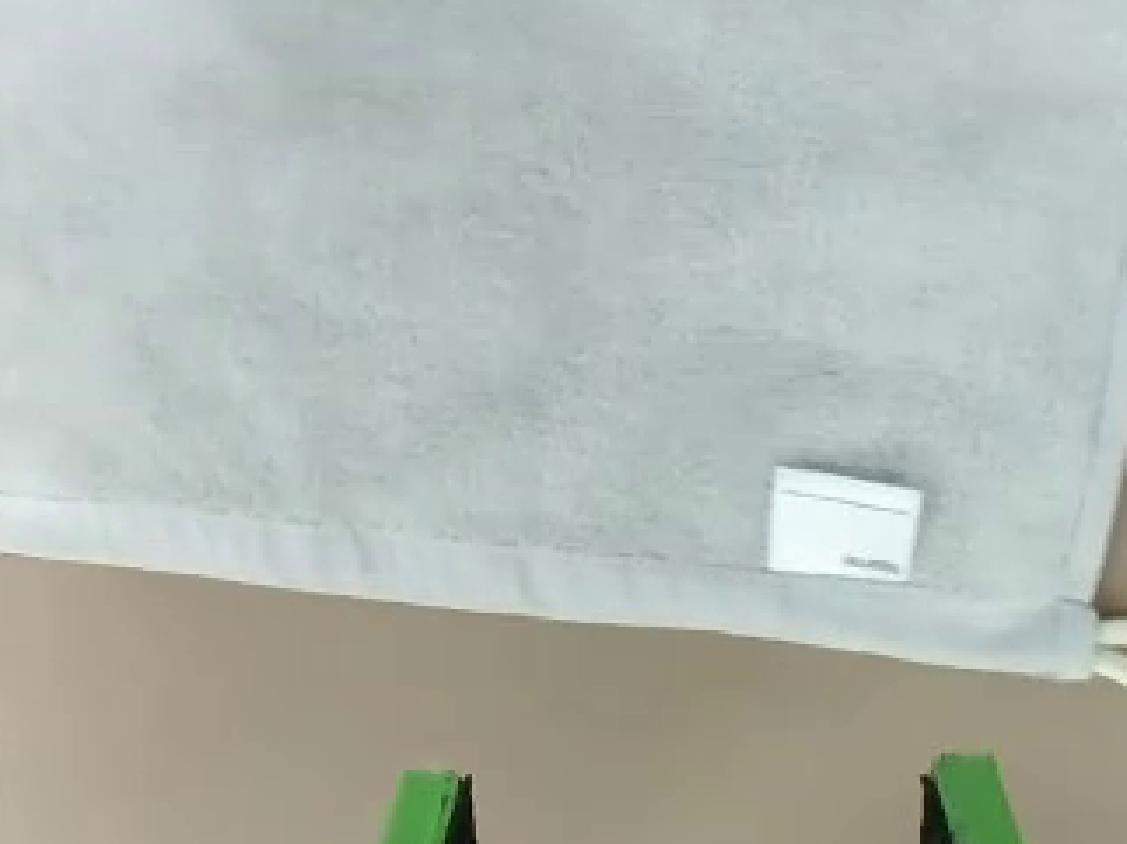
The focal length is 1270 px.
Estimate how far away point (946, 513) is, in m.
0.268
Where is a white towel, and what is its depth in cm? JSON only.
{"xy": [418, 103], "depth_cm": 25.6}
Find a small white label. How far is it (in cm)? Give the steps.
Location: (831, 523)
Endpoints: (772, 519), (915, 533)
Span in pixels = sqrt((915 - 772)^2 + (533 - 519)^2) = 144 px
Physical span: about 3.1 cm
Depth = focal length * physical span / span in pixels = 1270 * 3.1 / 144 = 27.3 cm
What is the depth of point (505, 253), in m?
0.264
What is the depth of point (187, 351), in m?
0.282
